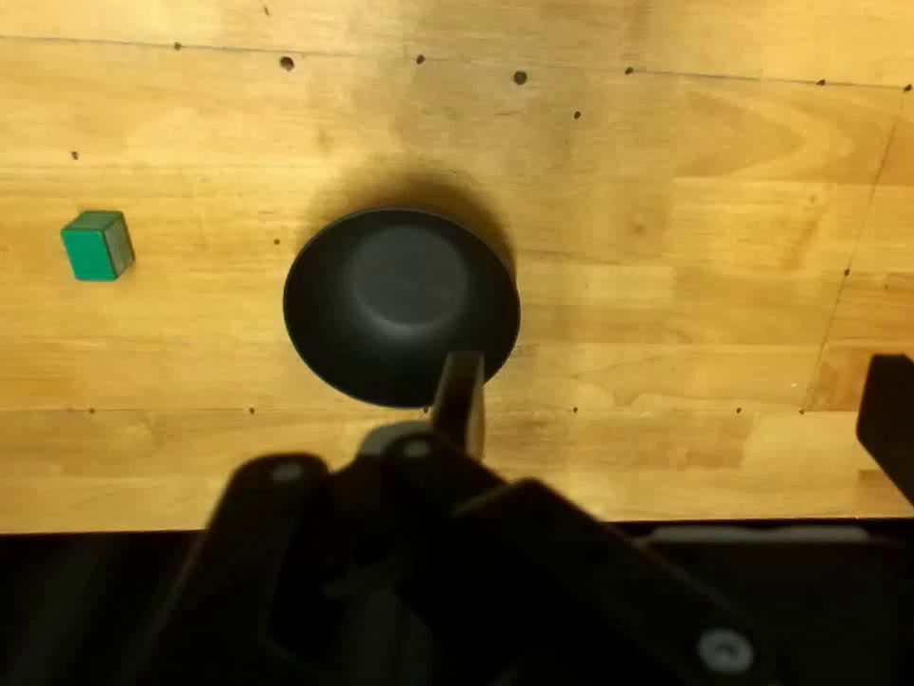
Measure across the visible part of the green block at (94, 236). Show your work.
True span ≈ 4.7 cm
Endpoints: (88, 211), (107, 281)
Span in the image = sqrt((107 - 88)^2 + (281 - 211)^2) = 73 px
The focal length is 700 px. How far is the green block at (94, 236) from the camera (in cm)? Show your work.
Distance from the camera = focal length * true span / span in the image = 700 * 4.7 / 73 = 45.1 cm
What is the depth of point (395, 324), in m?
0.524
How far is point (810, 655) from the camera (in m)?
0.079
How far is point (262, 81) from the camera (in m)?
0.441
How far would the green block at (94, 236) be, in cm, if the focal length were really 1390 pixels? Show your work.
Distance from the camera = focal length * true span / span in the image = 1390 * 4.7 / 73 = 89.5 cm
